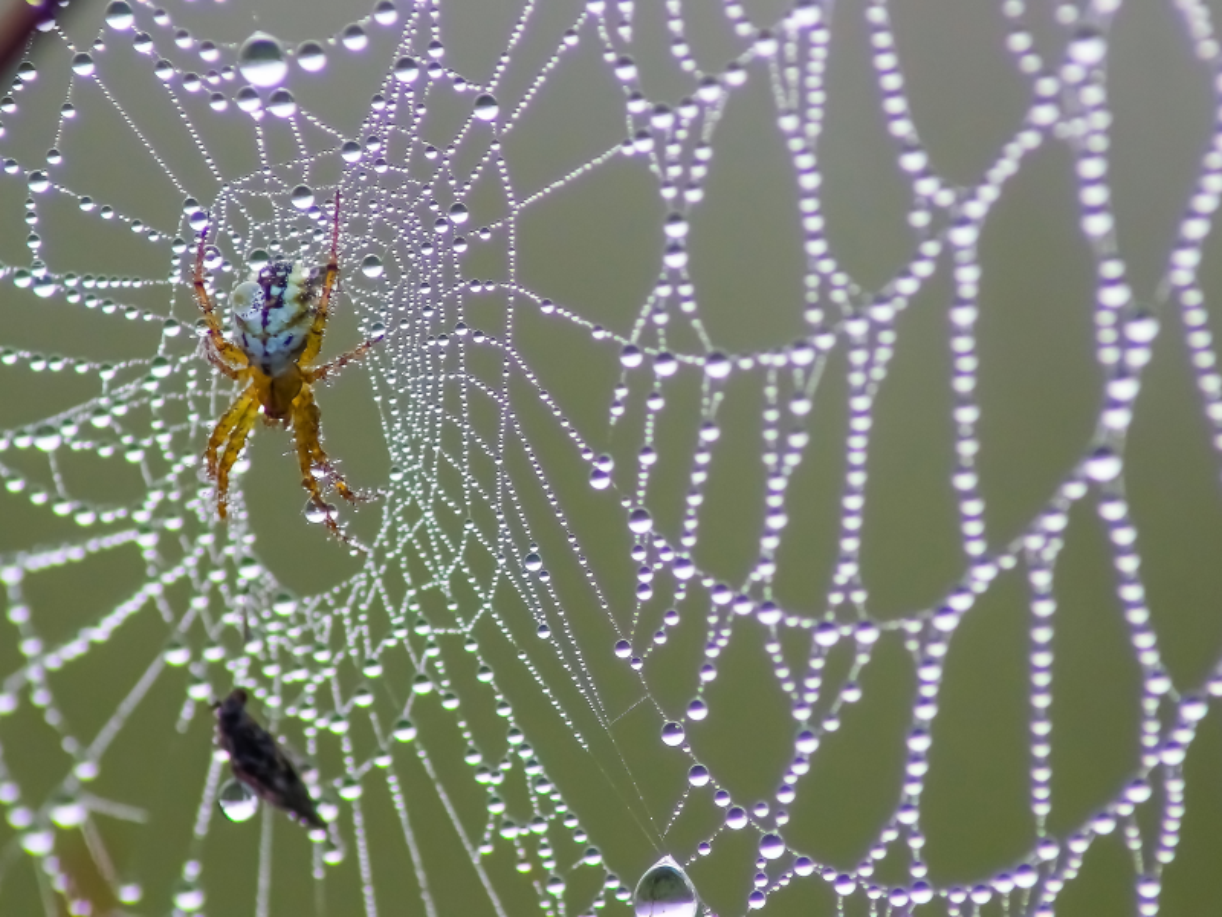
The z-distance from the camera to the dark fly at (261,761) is 2.1 in.
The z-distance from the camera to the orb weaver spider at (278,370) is 2.5 in.
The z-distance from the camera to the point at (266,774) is 2.1 in.
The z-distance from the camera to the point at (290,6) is 3.5 in.
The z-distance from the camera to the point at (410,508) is 3.4 in.
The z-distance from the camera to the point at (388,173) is 2.8 in.
